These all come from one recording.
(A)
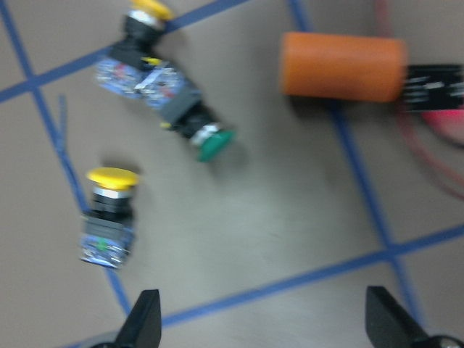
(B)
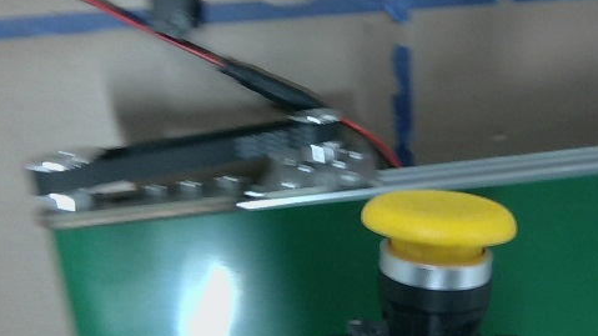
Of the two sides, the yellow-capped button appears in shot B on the right.
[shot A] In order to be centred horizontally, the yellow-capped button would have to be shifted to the right.
